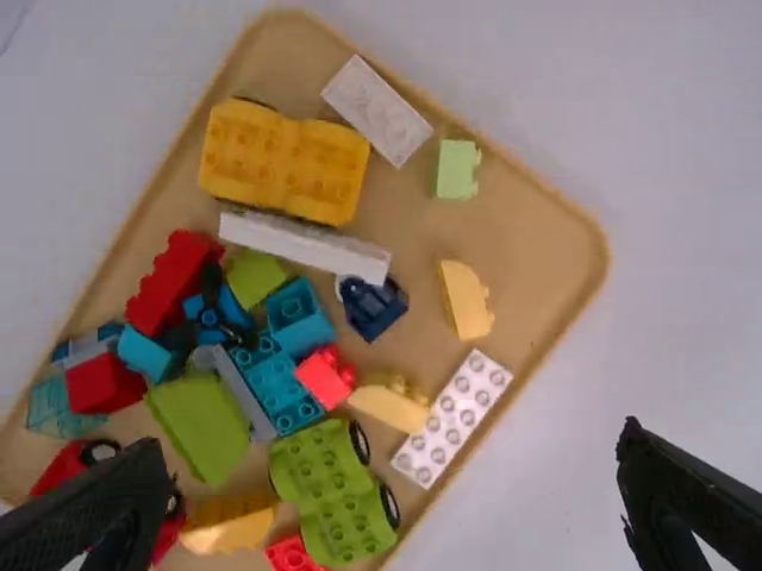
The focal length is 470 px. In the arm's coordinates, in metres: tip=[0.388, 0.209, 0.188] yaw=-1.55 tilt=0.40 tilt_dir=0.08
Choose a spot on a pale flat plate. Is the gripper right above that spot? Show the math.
Pale flat plate: pixel (378, 110)
Spot straight below the gripper: (400, 323)
Offset right in the image: about -0.013 m
Offset up in the image: about 0.132 m
Image right, in the arm's axes = (cos(yaw), sin(yaw)) = (cos(-1.55), sin(-1.55)) = (0.021, -1.000)
Image up, in the arm's axes = (-sin(yaw), cos(yaw)) = (1.000, 0.021)
Move = offset right * image right + offset up * image up = -0.013 * (0.021, -1.000) + 0.132 * (1.000, 0.021) = (0.132, 0.016) m
Goal = tip + move = (0.388, 0.209) + (0.132, 0.016) = (0.520, 0.225) m
Distance to move = sqrt(0.132^2 + 0.016^2) = 0.133 m
Lined up (within 0.02 m)? 0.133 >= 0.02, so no
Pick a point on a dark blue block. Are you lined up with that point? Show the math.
Dark blue block: pixel (372, 306)
Spot straight below the gripper: (400, 323)
Offset right in the image: about -0.017 m
Offset up in the image: about 0.015 m
Image right, in the arm's axes = (cos(yaw), sin(yaw)) = (cos(-1.55), sin(-1.55)) = (0.021, -1.000)
Image up, in the arm's axes = (-sin(yaw), cos(yaw)) = (1.000, 0.021)
Move = offset right * image right + offset up * image up = -0.017 * (0.021, -1.000) + 0.015 * (1.000, 0.021) = (0.015, 0.017) m
Goal = tip + move = (0.388, 0.209) + (0.015, 0.017) = (0.403, 0.226) m
Distance to move = sqrt(0.015^2 + 0.017^2) = 0.023 m
Lined up (within 0.02 m)? 0.023 >= 0.02, so no
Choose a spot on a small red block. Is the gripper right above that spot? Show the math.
Small red block: pixel (325, 375)
Spot straight below the gripper: (400, 323)
Offset right in the image: about -0.045 m
Offset up in the image: about -0.027 m
Image right, in the arm's axes = (cos(yaw), sin(yaw)) = (cos(-1.55), sin(-1.55)) = (0.021, -1.000)
Image up, in the arm's axes = (-sin(yaw), cos(yaw)) = (1.000, 0.021)
Move = offset right * image right + offset up * image up = -0.045 * (0.021, -1.000) + (-0.027) * (1.000, 0.021) = (-0.028, 0.044) m
Goal = tip + move = (0.388, 0.209) + (-0.028, 0.044) = (0.360, 0.253) m
Distance to move = sqrt((-0.028)^2 + 0.044^2) = 0.052 m
Lined up (within 0.02 m)? 0.052 >= 0.02, so no
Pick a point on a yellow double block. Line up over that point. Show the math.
Yellow double block: pixel (286, 161)
Spot straight below the gripper: (400, 323)
Offset right in the image: about -0.067 m
Offset up in the image: about 0.100 m
Image right, in the arm's axes = (cos(yaw), sin(yaw)) = (cos(-1.55), sin(-1.55)) = (0.021, -1.000)
Image up, in the arm's axes = (-sin(yaw), cos(yaw)) = (1.000, 0.021)
Move = offset right * image right + offset up * image up = -0.067 * (0.021, -1.000) + 0.100 * (1.000, 0.021) = (0.099, 0.069) m
Goal = tip + move = (0.388, 0.209) + (0.099, 0.069) = (0.487, 0.278) m
Distance to move = sqrt(0.099^2 + 0.069^2) = 0.121 m
Lined up already (within 0.02 m)? 0.121 >= 0.02, so no
